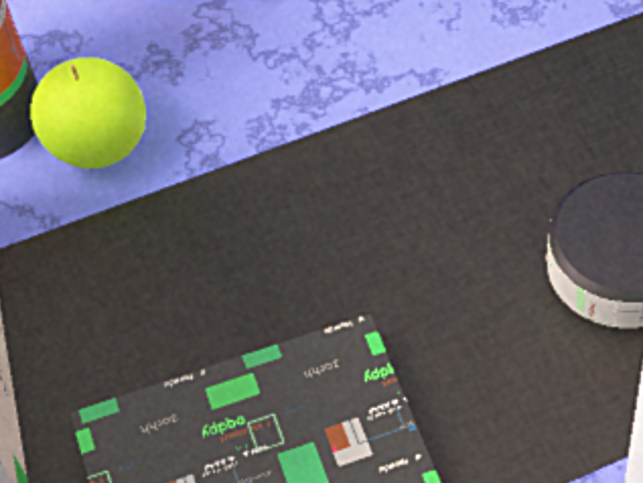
pixel (x=558, y=341) z distance from camera (inches)	32
pixel (x=315, y=163) z distance from camera (inches)	35
pixel (x=601, y=477) z distance from camera (inches)	30
pixel (x=82, y=431) z distance from camera (inches)	31
pixel (x=317, y=408) z distance from camera (inches)	30
pixel (x=621, y=51) z distance from camera (inches)	36
pixel (x=61, y=333) depth value (inches)	33
straight-line distance pixel (x=317, y=408) to pixel (x=61, y=333) (inches)	6
